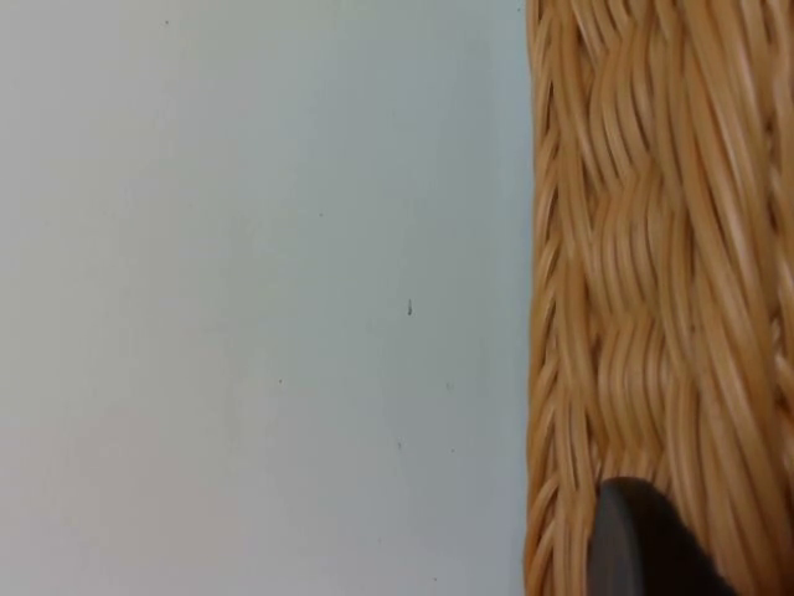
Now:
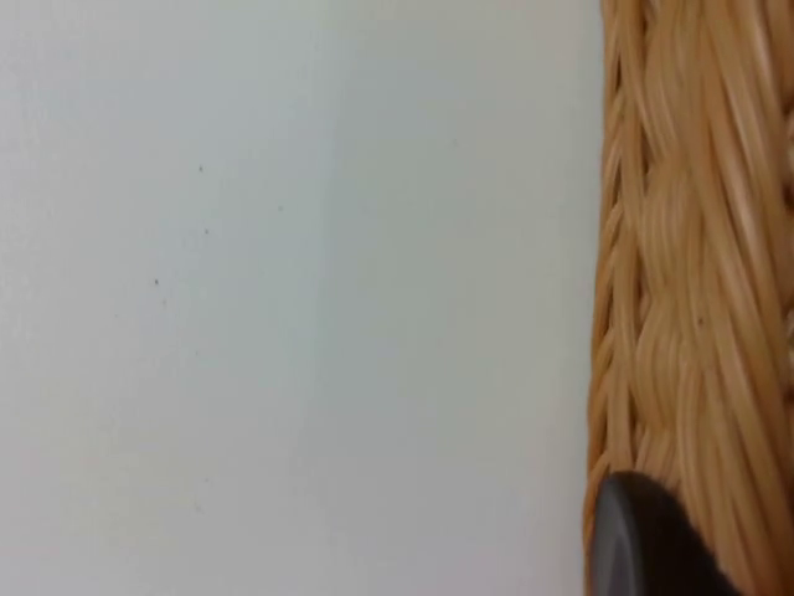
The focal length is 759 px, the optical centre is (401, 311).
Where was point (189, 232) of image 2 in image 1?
out of view
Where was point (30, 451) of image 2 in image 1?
out of view
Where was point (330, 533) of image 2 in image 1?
out of view
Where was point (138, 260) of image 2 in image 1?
out of view
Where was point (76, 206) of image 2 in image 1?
out of view
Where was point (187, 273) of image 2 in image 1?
out of view
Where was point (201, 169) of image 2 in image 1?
out of view
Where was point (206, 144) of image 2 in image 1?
out of view
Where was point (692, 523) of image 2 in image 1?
on the gripper
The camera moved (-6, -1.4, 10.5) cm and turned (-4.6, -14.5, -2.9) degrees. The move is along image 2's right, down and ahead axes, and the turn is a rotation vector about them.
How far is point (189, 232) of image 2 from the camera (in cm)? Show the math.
Same point in image 1: out of view, so can't triangulate
Estimated depth ~ 15.2 cm
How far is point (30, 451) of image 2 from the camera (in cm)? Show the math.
Same point in image 1: out of view, so can't triangulate
Estimated depth ~ 14.1 cm
